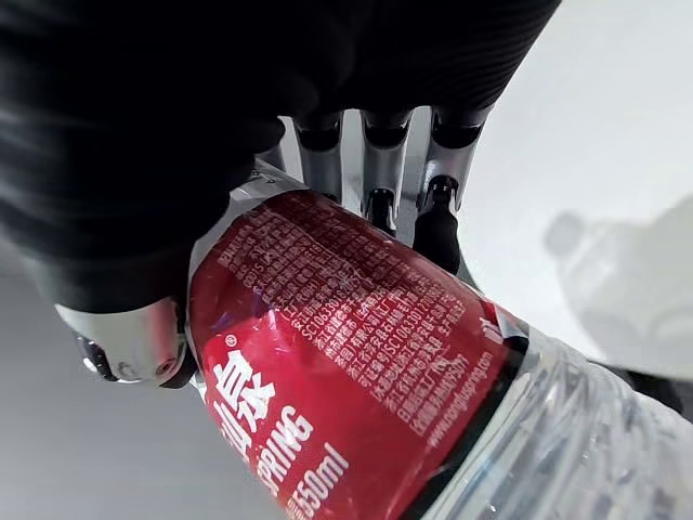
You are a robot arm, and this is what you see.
> Is the separation between the bottle seen at (356, 356) and the camera under 5 cm? (Y/N)
N
> how far apart the spot at pixel (267, 166) and the bottle seen at (356, 356)
Roughly is fine.
about 6 cm
> How much distance separates the camera from the spot at pixel (264, 325)? Roughly is fine.
about 8 cm
